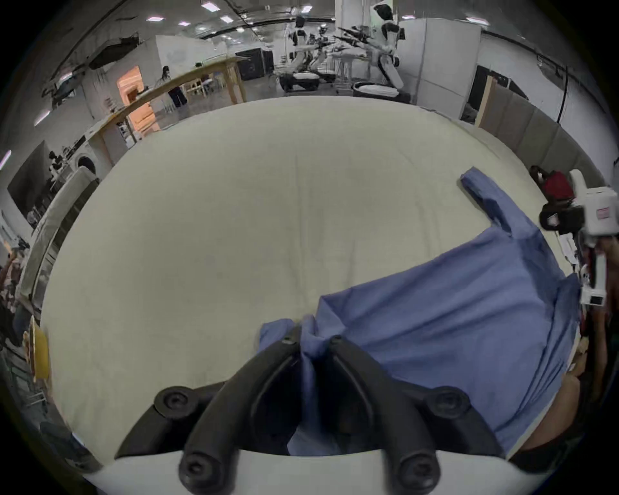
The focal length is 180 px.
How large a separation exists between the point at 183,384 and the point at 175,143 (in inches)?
25.21

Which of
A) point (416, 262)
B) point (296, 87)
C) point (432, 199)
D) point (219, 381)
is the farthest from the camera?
point (296, 87)

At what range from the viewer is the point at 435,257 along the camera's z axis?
0.570 ft

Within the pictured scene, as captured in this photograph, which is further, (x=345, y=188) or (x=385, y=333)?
(x=345, y=188)

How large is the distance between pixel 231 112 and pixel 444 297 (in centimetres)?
80.8

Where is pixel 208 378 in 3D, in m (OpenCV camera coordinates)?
(-0.088, 0.113, 0.117)

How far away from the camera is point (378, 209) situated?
0.217 m

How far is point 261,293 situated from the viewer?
16.2cm

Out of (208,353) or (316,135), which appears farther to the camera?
(316,135)

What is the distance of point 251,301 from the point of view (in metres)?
0.157

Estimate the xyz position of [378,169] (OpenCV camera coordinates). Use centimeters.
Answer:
(11.1, -12.7, 26.7)

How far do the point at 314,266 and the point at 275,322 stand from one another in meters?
0.064

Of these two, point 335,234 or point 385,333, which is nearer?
point 385,333

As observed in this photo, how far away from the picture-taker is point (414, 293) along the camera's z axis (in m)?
0.140

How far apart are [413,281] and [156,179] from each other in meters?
0.501

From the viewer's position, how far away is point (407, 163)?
0.285m

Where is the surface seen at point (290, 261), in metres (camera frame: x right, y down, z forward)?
(-0.019, 0.013, 0.180)

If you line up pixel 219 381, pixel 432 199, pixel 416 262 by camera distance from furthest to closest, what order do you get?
pixel 432 199 > pixel 416 262 > pixel 219 381

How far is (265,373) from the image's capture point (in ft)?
0.209

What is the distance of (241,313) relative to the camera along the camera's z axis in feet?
0.497

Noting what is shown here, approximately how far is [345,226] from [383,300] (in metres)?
0.095

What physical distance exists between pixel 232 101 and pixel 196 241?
1609 millimetres

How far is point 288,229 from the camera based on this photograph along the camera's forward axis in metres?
0.201
